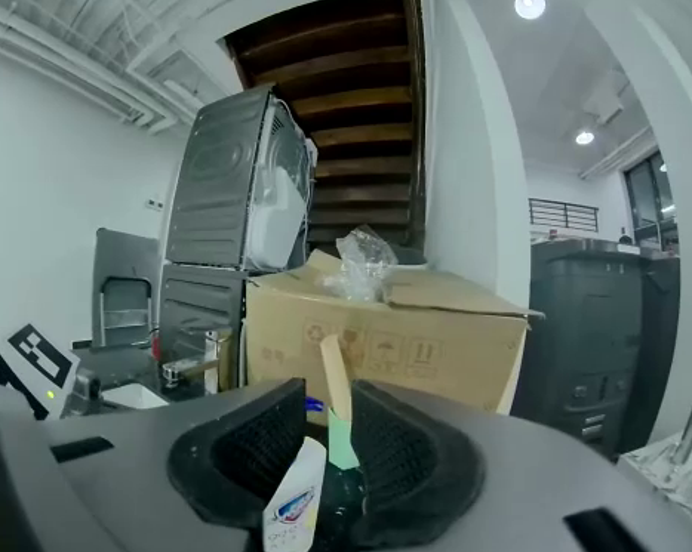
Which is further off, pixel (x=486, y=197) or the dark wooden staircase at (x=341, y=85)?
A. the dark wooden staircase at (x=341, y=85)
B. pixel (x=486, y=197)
A. the dark wooden staircase at (x=341, y=85)
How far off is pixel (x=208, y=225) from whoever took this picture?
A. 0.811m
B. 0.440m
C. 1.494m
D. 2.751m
A. 0.811m
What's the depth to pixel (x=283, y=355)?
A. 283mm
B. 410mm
B. 410mm
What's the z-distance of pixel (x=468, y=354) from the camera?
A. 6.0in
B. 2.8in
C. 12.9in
C. 12.9in
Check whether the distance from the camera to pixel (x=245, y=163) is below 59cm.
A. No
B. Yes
A. No
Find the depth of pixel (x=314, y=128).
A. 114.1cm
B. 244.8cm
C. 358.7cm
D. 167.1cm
D. 167.1cm
